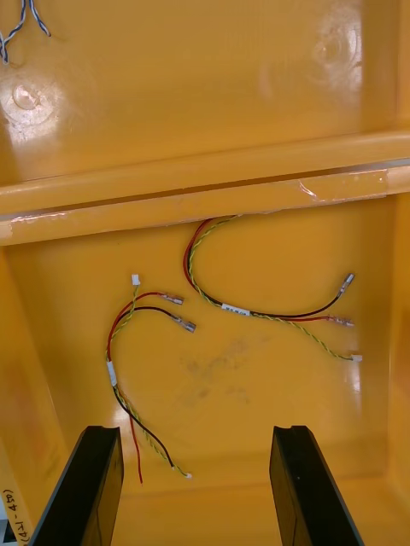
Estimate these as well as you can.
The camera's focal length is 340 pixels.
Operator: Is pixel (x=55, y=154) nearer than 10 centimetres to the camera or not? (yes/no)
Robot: No.
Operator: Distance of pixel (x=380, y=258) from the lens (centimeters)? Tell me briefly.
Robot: The camera is 26 centimetres from pixel (x=380, y=258).
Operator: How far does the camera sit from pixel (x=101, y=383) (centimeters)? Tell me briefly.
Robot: Its depth is about 30 centimetres.
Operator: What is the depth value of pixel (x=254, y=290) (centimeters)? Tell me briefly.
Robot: 27 centimetres, roughly.
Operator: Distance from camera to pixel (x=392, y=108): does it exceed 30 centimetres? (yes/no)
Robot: No.
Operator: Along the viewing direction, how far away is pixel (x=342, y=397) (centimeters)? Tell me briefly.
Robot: It's roughly 30 centimetres from the lens.
